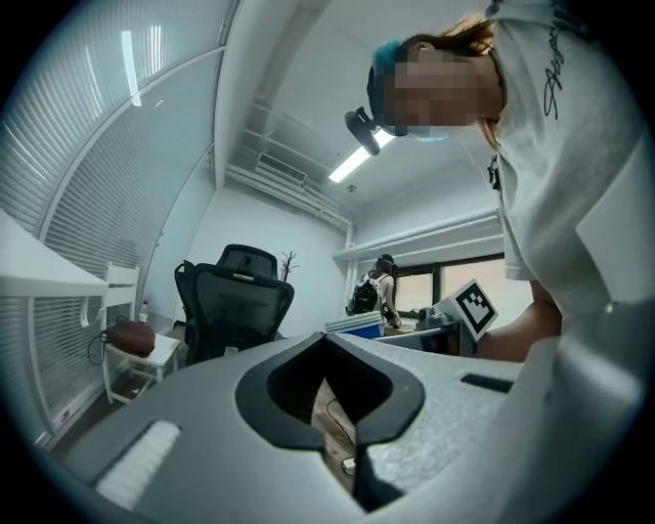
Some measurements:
Is the spot at pixel (216, 320) nearer the camera than the spot at pixel (245, 160), or is it the reverse? the spot at pixel (216, 320)
Estimate the camera's range to the spot at pixel (252, 158). approximately 2.57 m
Quick one: depth of the spot at pixel (410, 266)? approximately 2.81 m
Estimate the camera's range to the spot at pixel (306, 289). approximately 3.15 m
Along the viewing direction, how far away is the spot at pixel (333, 294)? approximately 3.53 m
Guess how far the spot at pixel (349, 288) is from the lens. approximately 3.60 m
